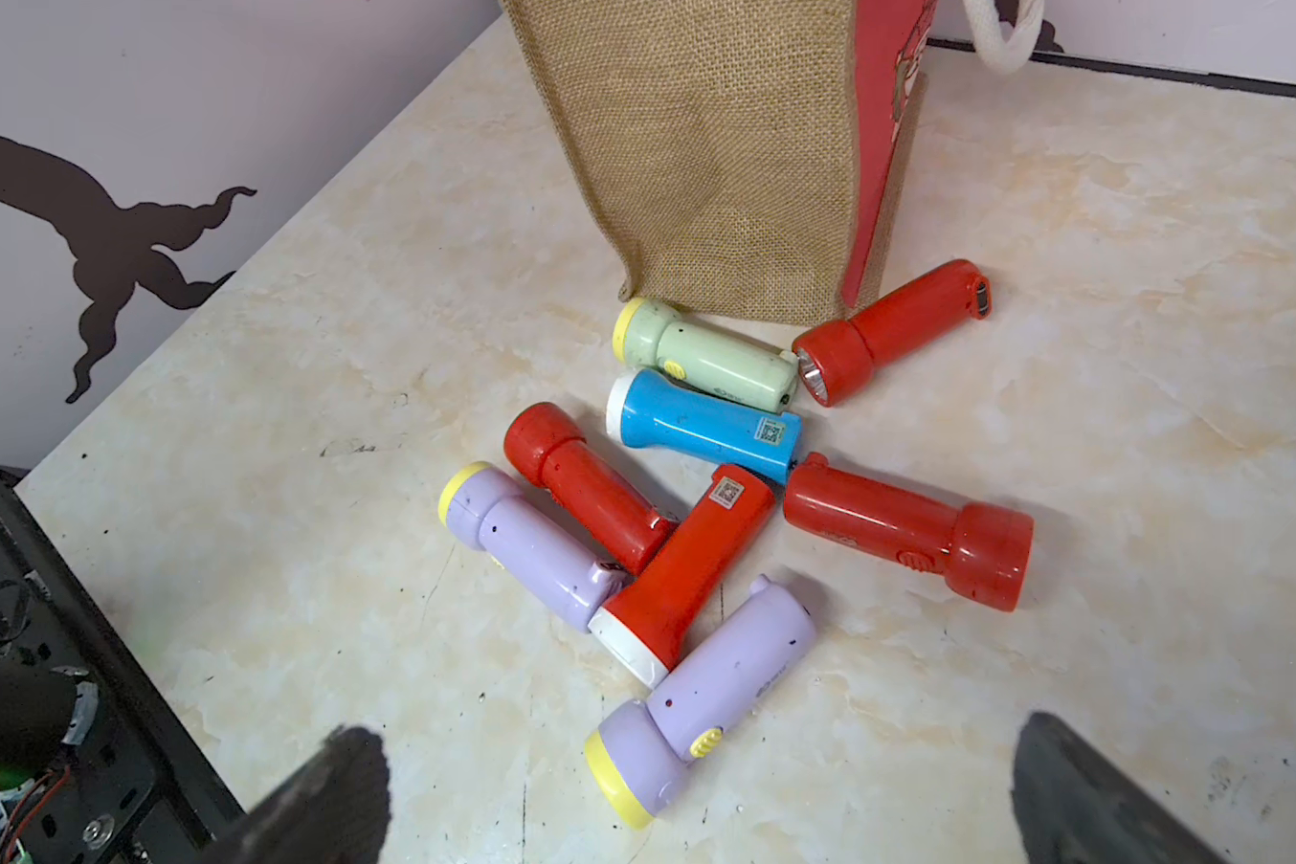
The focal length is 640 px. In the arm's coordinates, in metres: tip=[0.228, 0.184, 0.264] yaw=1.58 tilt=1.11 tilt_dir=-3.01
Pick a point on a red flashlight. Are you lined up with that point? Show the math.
Red flashlight: at (974, 542)
Spot straight below the gripper: (827, 856)
Gap right in the image ≈ 0.086 m
Gap up in the image ≈ 0.115 m
Image right, in the arm's axes = (cos(yaw), sin(yaw)) = (cos(1.58), sin(1.58)) = (-0.009, 1.000)
Image up, in the arm's axes = (-sin(yaw), cos(yaw)) = (-1.000, -0.009)
Move = gap right × image right + gap up × image up = 0.086 × (-0.009, 1.000) + 0.115 × (-1.000, -0.009) = (-0.116, 0.085) m
New position = tip + move = (0.228, 0.184) + (-0.116, 0.085) = (0.112, 0.269) m
Distance to move = √((-0.116)² + 0.085²) = 0.144 m
Lined up (within 0.02 m)? 0.144 ≥ 0.02, so no
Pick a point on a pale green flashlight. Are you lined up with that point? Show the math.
Pale green flashlight: at (726, 365)
Spot straight below the gripper: (827, 856)
Gap right in the image ≈ -0.035 m
Gap up in the image ≈ 0.236 m
Image right, in the arm's axes = (cos(yaw), sin(yaw)) = (cos(1.58), sin(1.58)) = (-0.009, 1.000)
Image up, in the arm's axes = (-sin(yaw), cos(yaw)) = (-1.000, -0.009)
Move = gap right × image right + gap up × image up = -0.035 × (-0.009, 1.000) + 0.236 × (-1.000, -0.009) = (-0.236, -0.037) m
New position = tip + move = (0.228, 0.184) + (-0.236, -0.037) = (-0.008, 0.147) m
Distance to move = √((-0.236)² + (-0.037)²) = 0.239 m
Lined up (within 0.02 m)? 0.239 ≥ 0.02, so no
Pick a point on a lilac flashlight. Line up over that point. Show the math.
Lilac flashlight: at (656, 737)
Spot straight below the gripper: (827, 856)
Gap right in the image ≈ -0.072 m
Gap up in the image ≈ 0.041 m
Image right, in the arm's axes = (cos(yaw), sin(yaw)) = (cos(1.58), sin(1.58)) = (-0.009, 1.000)
Image up, in the arm's axes = (-sin(yaw), cos(yaw)) = (-1.000, -0.009)
Move = gap right × image right + gap up × image up = -0.072 × (-0.009, 1.000) + 0.041 × (-1.000, -0.009) = (-0.040, -0.072) m
New position = tip + move = (0.228, 0.184) + (-0.040, -0.072) = (0.188, 0.112) m
Distance to move = √((-0.040)² + (-0.072)²) = 0.082 m
Lined up before the move (within 0.02 m)? 0.082 ≥ 0.02, so no
